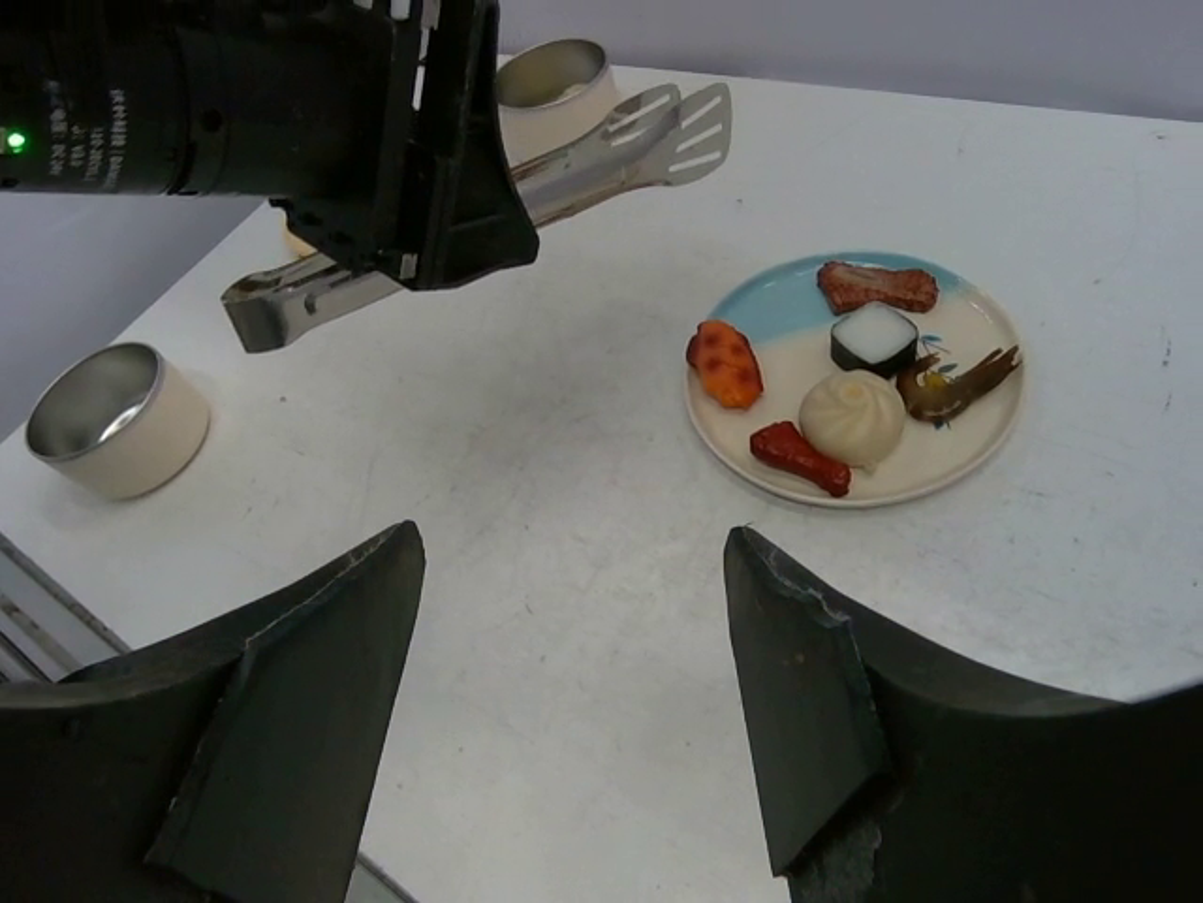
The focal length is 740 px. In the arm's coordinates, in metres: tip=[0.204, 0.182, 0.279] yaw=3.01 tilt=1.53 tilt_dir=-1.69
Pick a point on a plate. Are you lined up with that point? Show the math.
Plate: pixel (779, 309)
Spot straight below the gripper: (725, 817)
Error right in the image ≈ 0.069 m
Error up in the image ≈ 0.322 m
Image right, in the arm's axes = (cos(yaw), sin(yaw)) = (cos(3.01), sin(3.01)) = (-0.991, 0.131)
Image up, in the arm's axes = (-sin(yaw), cos(yaw)) = (-0.131, -0.991)
Move = error right × image right + error up × image up = 0.069 × (-0.991, 0.131) + 0.322 × (-0.131, -0.991) = (-0.111, -0.310) m
Target = tip + move = (0.204, 0.182) + (-0.111, -0.310) = (0.093, -0.128) m
Distance to move = √((-0.111)² + (-0.310)²) = 0.329 m
Lined up (within 0.02 m)? 0.329 ≥ 0.02, so no
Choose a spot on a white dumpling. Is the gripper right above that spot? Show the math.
White dumpling: pixel (854, 414)
Spot straight below the gripper: (725, 817)
Error right in the image ≈ 0.095 m
Error up in the image ≈ 0.195 m
Image right, in the arm's axes = (cos(yaw), sin(yaw)) = (cos(3.01), sin(3.01)) = (-0.991, 0.131)
Image up, in the arm's axes = (-sin(yaw), cos(yaw)) = (-0.131, -0.991)
Move = error right × image right + error up × image up = 0.095 × (-0.991, 0.131) + 0.195 × (-0.131, -0.991) = (-0.120, -0.181) m
Target = tip + move = (0.204, 0.182) + (-0.120, -0.181) = (0.084, 0.001) m
Distance to move = √((-0.120)² + (-0.181)²) = 0.217 m
Lined up (within 0.02 m)? 0.217 ≥ 0.02, so no
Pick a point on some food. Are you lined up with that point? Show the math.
Food: pixel (720, 356)
Spot straight below the gripper: (725, 817)
Error right in the image ≈ 0.025 m
Error up in the image ≈ 0.267 m
Image right, in the arm's axes = (cos(yaw), sin(yaw)) = (cos(3.01), sin(3.01)) = (-0.991, 0.131)
Image up, in the arm's axes = (-sin(yaw), cos(yaw)) = (-0.131, -0.991)
Move = error right × image right + error up × image up = 0.025 × (-0.991, 0.131) + 0.267 × (-0.131, -0.991) = (-0.060, -0.261) m
Target = tip + move = (0.204, 0.182) + (-0.060, -0.261) = (0.144, -0.079) m
Distance to move = √((-0.060)² + (-0.261)²) = 0.268 m
Lined up (within 0.02 m)? 0.268 ≥ 0.02, so no
